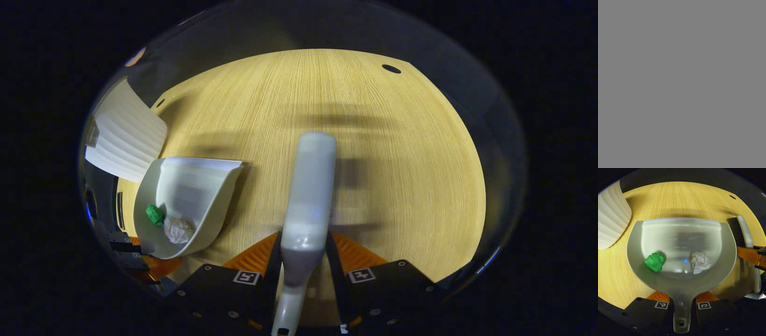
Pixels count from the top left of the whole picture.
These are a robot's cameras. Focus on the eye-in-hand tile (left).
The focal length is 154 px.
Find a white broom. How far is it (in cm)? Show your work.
Location: (309, 187)
Edges: (282, 231), (326, 238)
Size in pixels = √((326 - 282)² + (238 - 231)²) = 45 px
Real size ≈ 3.7 cm
Depth = focal length × real size / size in pixels = 154 × 3.7 / 45 = 12.7 cm
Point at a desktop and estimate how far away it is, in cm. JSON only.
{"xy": [396, 154], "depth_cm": 16.9}
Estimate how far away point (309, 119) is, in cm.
19.4
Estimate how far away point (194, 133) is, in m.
0.217
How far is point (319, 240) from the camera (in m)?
0.117
